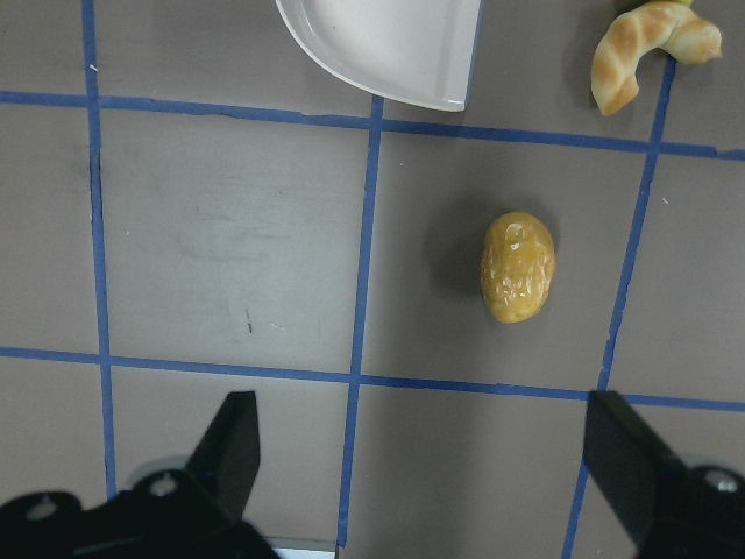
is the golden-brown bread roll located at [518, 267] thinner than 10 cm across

Yep

